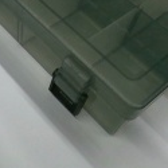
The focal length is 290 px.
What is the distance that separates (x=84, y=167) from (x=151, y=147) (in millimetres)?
48

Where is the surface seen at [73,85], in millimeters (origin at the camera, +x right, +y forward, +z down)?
(-7, 181, 1)

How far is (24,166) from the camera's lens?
17.7 centimetres

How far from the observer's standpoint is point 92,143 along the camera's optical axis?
0.195 m

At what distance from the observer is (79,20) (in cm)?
24.8

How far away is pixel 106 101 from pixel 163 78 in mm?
34

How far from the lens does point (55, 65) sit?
7.67 inches

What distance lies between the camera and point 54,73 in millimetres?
186

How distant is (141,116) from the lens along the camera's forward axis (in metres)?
0.215

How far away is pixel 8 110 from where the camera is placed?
0.194 meters

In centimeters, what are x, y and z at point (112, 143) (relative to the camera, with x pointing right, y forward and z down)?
(1.7, 19.9, 3.9)

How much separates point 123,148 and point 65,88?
0.183 feet

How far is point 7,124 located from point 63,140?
0.039m

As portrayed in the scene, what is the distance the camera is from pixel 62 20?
18.4 centimetres

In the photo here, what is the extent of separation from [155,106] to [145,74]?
0.053 m

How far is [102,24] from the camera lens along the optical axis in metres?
0.243

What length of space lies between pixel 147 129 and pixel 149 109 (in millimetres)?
16

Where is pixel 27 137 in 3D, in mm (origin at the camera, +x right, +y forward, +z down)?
(-37, 187, 35)
